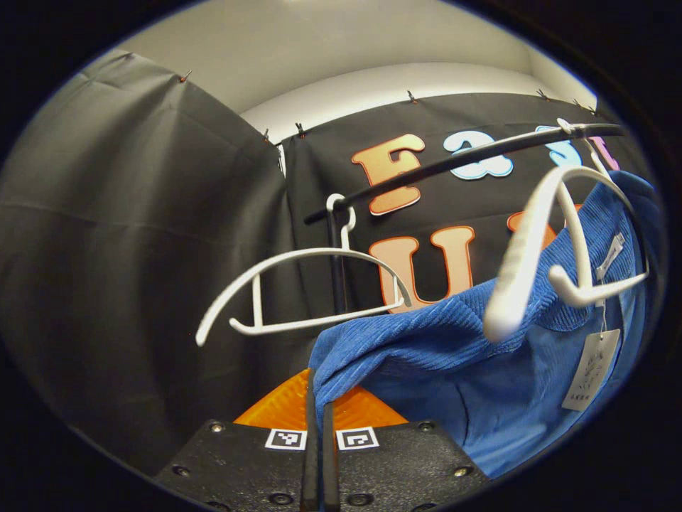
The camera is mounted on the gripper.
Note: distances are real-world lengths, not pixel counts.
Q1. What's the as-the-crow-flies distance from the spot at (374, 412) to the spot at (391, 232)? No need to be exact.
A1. 649 mm

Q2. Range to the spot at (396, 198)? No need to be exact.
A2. 695 mm

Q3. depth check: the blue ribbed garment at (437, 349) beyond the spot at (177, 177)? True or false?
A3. false

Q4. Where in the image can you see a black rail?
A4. (457, 161)

